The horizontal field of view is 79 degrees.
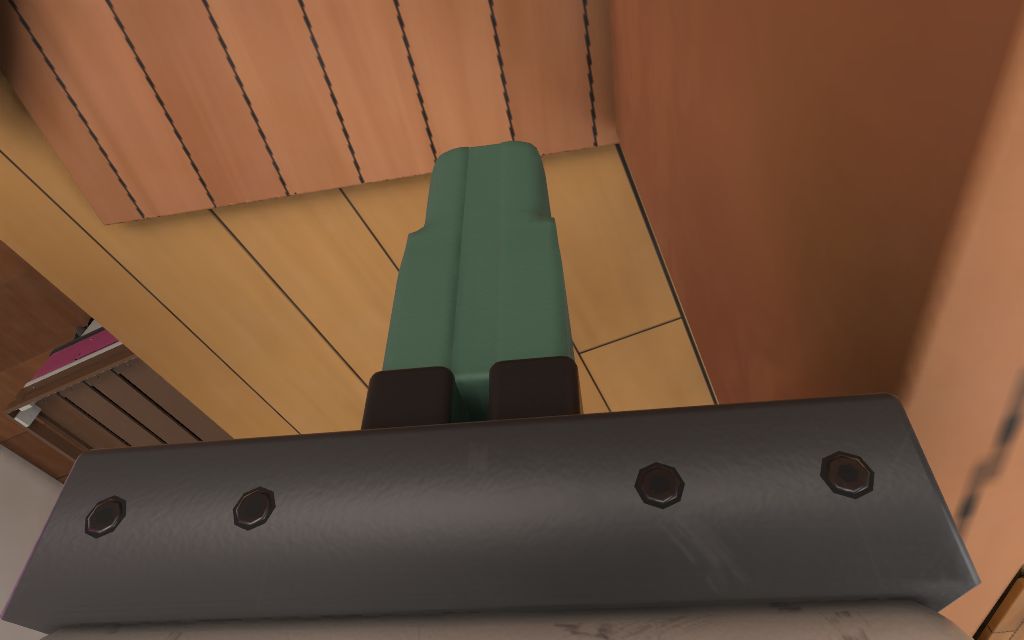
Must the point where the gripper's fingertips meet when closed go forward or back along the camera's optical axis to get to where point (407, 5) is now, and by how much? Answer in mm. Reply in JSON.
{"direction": "forward", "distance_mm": 204}

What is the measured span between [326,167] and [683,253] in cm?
25.4

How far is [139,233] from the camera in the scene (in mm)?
439

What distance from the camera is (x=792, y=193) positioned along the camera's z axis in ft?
0.388

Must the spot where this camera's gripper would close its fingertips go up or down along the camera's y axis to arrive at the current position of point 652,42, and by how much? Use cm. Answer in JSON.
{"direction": "up", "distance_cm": 8.2}

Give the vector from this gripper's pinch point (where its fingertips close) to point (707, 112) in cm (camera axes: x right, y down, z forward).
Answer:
(5.5, -3.5, 3.9)

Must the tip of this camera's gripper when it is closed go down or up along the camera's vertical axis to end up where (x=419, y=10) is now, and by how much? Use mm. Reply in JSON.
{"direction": "up", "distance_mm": 146}

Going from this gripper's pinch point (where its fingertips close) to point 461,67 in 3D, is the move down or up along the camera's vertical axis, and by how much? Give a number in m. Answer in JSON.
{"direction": "up", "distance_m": 0.123}

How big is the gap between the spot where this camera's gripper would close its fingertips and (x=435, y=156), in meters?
0.275

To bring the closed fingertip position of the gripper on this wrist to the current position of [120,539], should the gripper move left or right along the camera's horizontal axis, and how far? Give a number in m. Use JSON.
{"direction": "left", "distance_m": 0.040}

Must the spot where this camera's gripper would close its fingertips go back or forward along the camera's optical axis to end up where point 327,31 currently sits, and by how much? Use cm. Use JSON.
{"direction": "forward", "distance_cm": 21.2}

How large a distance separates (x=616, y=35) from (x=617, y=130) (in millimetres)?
60

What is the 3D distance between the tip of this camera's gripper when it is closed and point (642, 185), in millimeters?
188

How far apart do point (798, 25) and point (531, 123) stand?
0.926ft

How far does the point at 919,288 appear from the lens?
8.1 centimetres

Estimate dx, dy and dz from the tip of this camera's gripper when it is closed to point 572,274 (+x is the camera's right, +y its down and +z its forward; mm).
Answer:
(48, -13, 341)

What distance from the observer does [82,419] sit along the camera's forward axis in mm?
1250

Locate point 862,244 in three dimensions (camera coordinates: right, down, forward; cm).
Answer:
(5.3, -1.1, 9.4)

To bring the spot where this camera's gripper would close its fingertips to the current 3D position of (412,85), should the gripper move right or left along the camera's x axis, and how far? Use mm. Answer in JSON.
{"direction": "left", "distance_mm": 56}

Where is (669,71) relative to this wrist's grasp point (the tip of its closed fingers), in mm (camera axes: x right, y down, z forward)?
(55, -62, 79)
